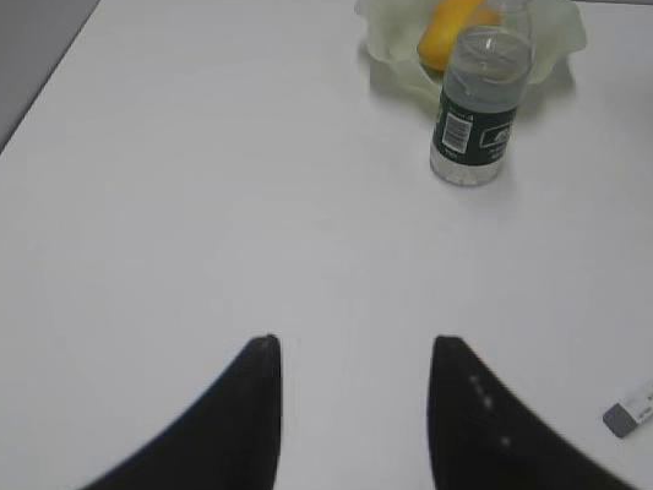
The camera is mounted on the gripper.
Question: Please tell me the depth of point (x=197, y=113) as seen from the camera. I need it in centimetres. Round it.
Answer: Approx. 54 cm

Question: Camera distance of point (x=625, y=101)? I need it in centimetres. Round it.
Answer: Approx. 55 cm

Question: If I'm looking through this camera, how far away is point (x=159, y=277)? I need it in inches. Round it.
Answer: Approx. 17 in

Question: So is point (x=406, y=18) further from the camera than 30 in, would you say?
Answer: No

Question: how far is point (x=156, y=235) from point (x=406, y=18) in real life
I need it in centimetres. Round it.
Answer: Approx. 34 cm

